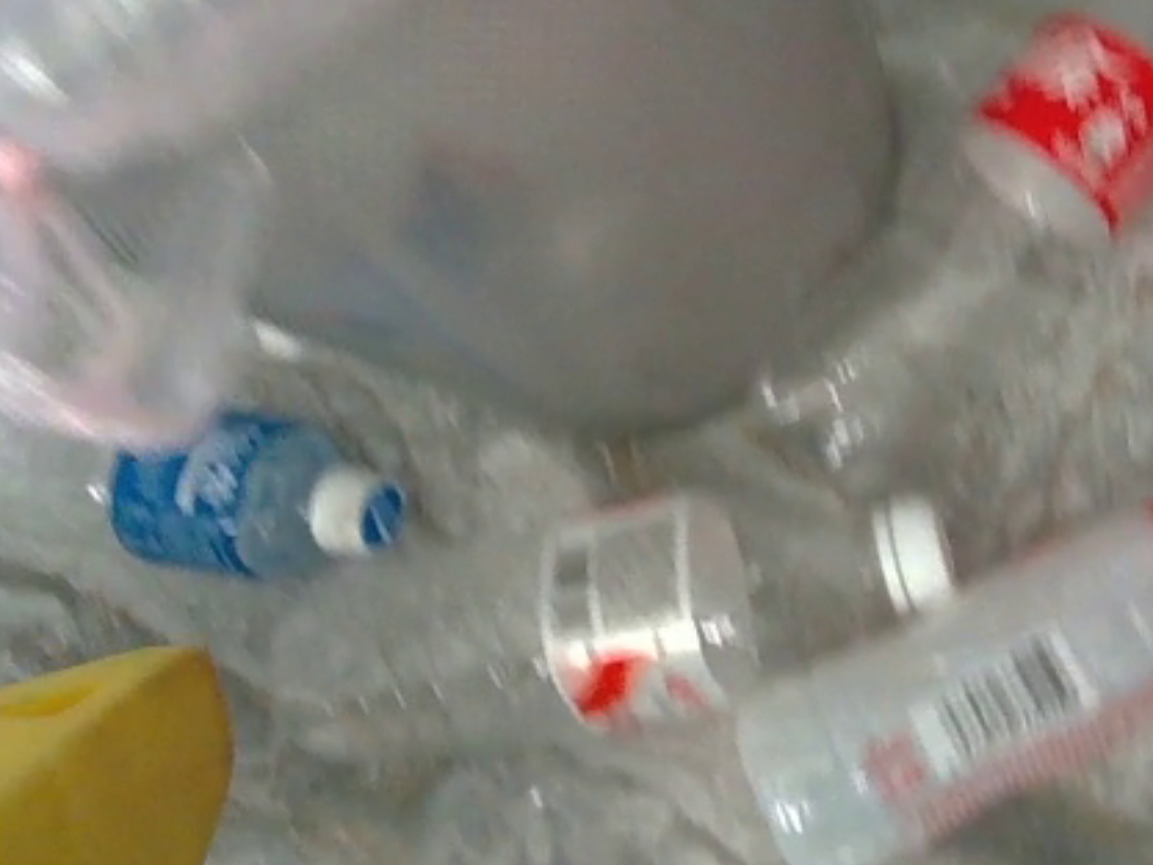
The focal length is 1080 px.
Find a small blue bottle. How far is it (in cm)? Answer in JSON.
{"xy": [236, 493], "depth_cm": 39.8}
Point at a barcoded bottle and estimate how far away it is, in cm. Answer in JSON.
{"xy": [1052, 686], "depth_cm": 27.4}
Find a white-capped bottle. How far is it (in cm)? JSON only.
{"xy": [662, 617], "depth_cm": 31.4}
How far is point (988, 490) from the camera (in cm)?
35.4
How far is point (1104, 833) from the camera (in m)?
0.305
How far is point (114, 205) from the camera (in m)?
0.167
